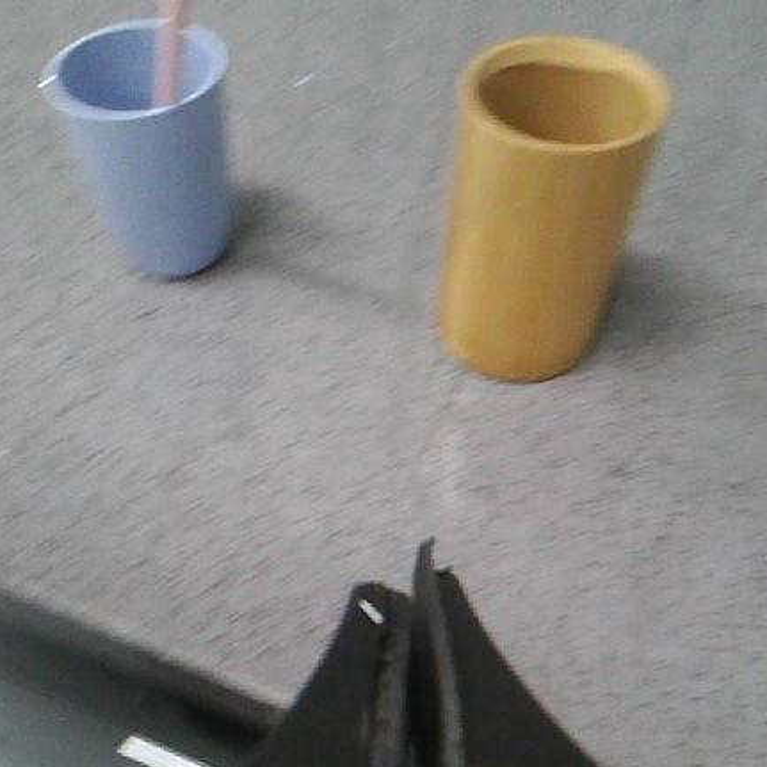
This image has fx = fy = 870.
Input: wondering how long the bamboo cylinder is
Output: about 15.2 centimetres
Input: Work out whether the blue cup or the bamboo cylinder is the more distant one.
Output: the blue cup
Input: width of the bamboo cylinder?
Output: about 7.6 centimetres
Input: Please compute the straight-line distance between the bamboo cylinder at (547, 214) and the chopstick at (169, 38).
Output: about 16.6 centimetres
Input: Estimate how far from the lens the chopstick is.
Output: about 35.3 centimetres
